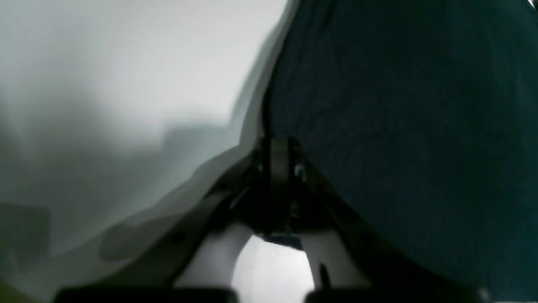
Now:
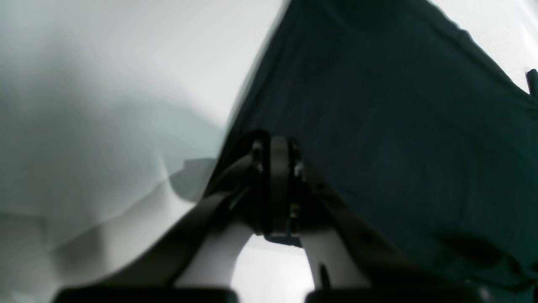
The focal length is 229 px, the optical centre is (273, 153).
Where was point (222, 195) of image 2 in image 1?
on the gripper
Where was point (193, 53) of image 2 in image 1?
out of view
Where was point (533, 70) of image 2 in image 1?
out of view
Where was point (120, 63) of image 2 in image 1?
out of view
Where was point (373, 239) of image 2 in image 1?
on the gripper
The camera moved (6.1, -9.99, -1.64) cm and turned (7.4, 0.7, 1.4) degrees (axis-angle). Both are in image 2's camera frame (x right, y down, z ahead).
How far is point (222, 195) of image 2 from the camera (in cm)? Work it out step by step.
Same point in image 1: it moves with the camera, so can't triangulate
Estimated depth ≈ 8.0 cm
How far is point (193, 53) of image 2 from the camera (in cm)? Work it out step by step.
Same point in image 1: out of view, so can't triangulate
Estimated depth ≈ 18.4 cm
